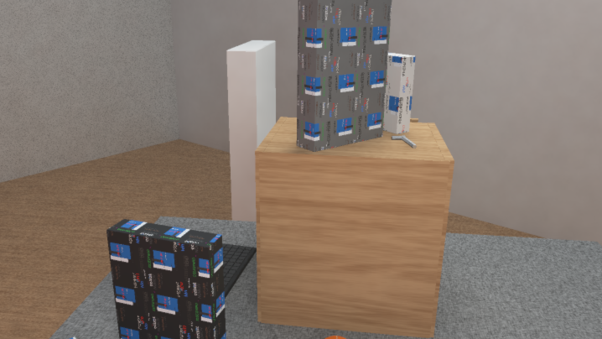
Operator: Is the spot at pixel <122, 242> nearer the camera than the spot at pixel <415, 299> is? Write 1 for yes and 0 for no.
Robot: 1
Operator: Camera distance of the box located at <341, 70>? No need to be exact.
Robot: Somewhere near 99 cm.
Operator: Please determine how far apart the box located at <341, 70> and the spot at pixel <304, 320> are. No need to be exact.
Robot: 54 cm or so.
Operator: Does the spot at pixel <386, 128> or the spot at pixel <439, 247> sit farther from the camera?
Robot: The more distant is the spot at pixel <386, 128>.
Operator: If you stretched a string from the spot at pixel <122, 242> straight to the spot at pixel <353, 85>, how long would it be? No need to be exact.
Robot: Somewhere around 53 cm.
